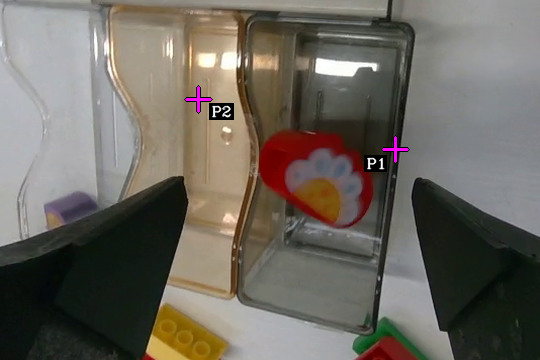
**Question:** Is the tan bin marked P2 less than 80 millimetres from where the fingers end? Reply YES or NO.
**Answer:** NO

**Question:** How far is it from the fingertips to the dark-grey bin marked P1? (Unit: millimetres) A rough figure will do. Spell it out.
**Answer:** one hundred nine millimetres

